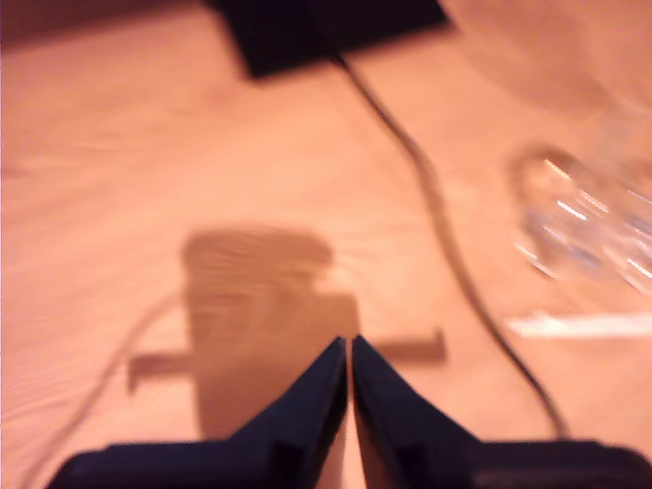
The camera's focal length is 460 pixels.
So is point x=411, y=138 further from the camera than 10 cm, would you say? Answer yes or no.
Yes.
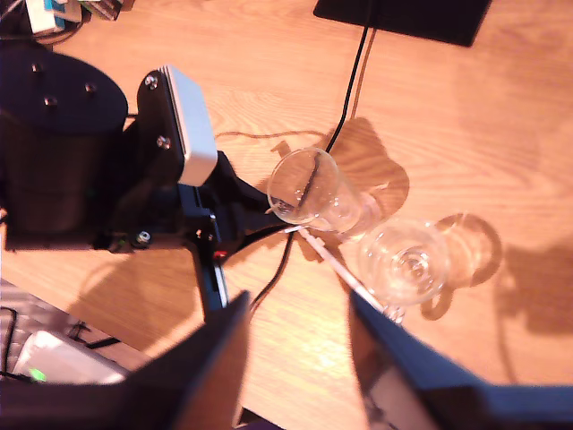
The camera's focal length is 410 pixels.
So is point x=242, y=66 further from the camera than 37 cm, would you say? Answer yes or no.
Yes.
